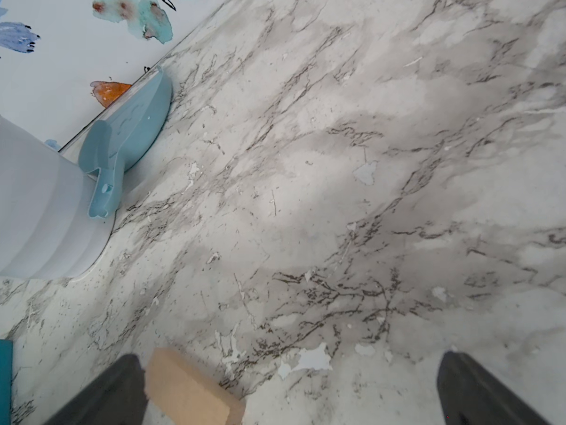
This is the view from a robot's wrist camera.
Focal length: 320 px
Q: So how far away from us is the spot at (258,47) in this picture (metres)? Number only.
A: 0.314
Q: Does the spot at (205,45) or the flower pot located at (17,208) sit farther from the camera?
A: spot at (205,45)
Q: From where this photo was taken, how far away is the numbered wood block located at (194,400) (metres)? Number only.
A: 0.192
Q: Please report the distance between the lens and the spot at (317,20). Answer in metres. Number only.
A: 0.282
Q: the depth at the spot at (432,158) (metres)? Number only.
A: 0.183
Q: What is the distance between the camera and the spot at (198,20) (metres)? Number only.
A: 0.434
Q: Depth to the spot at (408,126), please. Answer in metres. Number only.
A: 0.199
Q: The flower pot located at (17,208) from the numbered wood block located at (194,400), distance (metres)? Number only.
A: 0.195
